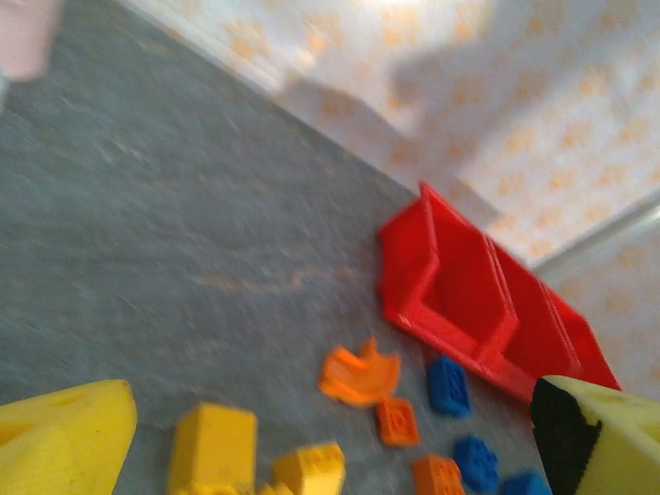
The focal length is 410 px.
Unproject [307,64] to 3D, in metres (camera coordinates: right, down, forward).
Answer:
(-0.022, -0.239, 0.525)

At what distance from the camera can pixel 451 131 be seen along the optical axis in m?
0.624

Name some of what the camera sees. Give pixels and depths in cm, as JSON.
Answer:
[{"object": "orange arch", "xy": [358, 372], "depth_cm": 32.3}]

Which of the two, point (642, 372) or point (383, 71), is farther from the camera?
point (642, 372)

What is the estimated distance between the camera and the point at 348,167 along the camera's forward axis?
1.837ft

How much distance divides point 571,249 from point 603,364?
388 mm

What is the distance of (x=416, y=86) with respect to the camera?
22.10 inches

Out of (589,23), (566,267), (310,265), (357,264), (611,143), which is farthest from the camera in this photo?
(566,267)

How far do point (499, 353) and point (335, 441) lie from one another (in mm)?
220

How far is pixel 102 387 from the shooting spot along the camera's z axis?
87 mm

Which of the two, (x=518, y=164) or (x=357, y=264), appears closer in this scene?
(x=357, y=264)

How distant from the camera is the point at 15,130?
0.263 metres

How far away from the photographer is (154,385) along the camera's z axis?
0.229 metres

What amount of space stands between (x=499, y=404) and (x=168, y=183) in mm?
420

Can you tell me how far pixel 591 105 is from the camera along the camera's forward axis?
61.1cm

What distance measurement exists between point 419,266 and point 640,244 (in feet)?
2.156

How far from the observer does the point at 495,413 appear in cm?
44.3

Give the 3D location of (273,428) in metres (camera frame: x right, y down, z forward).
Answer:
(-0.033, 0.117, 0.262)
